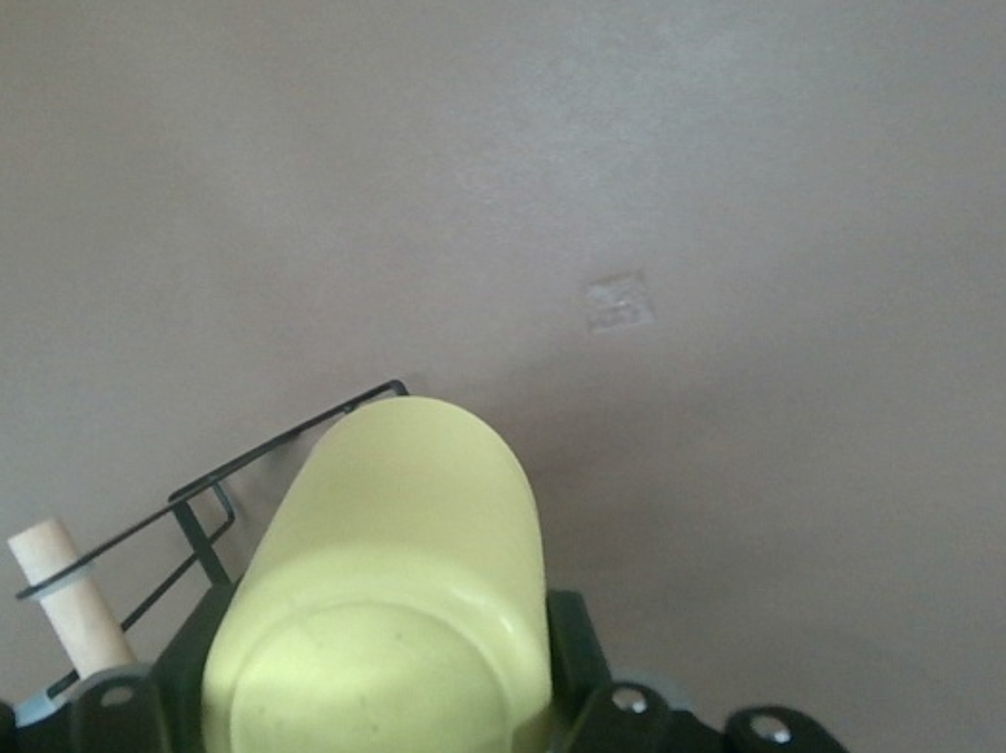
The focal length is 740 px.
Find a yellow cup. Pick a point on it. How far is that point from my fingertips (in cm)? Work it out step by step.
Where the fingertips would meet: pixel (399, 623), depth ≈ 16.4 cm
Yellow cup: pixel (377, 681), depth ≈ 12.2 cm
Forward = object depth − fingertip depth = 12.2 − 16.4 = -4.2 cm
Right of the fingertips ≈ -0.1 cm
Down from the fingertips ≈ -0.5 cm
Distance = √(forward² + right² + down²) = √((-4.2)² + (-0.1)² + (-0.5)²) = 4.2 cm
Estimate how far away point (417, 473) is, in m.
0.157
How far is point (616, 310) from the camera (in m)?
0.332
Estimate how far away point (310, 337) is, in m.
0.355
